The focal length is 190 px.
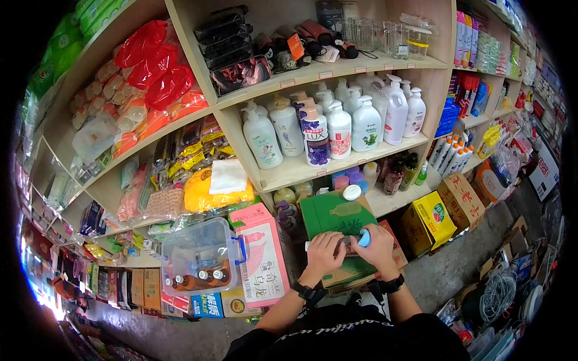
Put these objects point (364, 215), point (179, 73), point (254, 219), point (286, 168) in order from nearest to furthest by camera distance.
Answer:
1. point (179, 73)
2. point (364, 215)
3. point (254, 219)
4. point (286, 168)

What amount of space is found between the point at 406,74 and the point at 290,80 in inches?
26.77

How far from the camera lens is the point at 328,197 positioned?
0.615 m

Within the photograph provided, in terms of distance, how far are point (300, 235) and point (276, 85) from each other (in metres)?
0.674

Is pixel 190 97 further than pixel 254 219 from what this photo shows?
No

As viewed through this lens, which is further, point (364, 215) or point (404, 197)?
point (404, 197)

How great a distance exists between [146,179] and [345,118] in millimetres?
944

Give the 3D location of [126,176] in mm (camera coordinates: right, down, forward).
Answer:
(-877, 15, 687)

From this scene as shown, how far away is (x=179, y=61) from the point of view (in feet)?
1.058

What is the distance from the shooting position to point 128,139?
1.292 feet

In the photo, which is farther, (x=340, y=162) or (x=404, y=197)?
(x=404, y=197)

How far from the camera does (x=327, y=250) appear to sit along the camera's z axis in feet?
1.420

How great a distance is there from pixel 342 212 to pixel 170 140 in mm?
799

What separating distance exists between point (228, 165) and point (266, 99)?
0.299 meters

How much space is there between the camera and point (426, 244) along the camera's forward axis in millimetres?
756

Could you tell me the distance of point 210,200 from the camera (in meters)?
0.640

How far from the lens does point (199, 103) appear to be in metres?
0.405

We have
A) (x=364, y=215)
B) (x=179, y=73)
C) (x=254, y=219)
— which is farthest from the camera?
(x=254, y=219)

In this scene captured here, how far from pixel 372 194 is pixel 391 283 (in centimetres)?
66.7

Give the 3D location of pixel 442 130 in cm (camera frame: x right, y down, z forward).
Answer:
(71.9, -20.6, 65.6)

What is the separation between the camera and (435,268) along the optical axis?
3.774 ft

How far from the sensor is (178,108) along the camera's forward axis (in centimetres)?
41.6

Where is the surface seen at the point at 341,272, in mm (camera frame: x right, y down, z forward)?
(141, 284, 465)
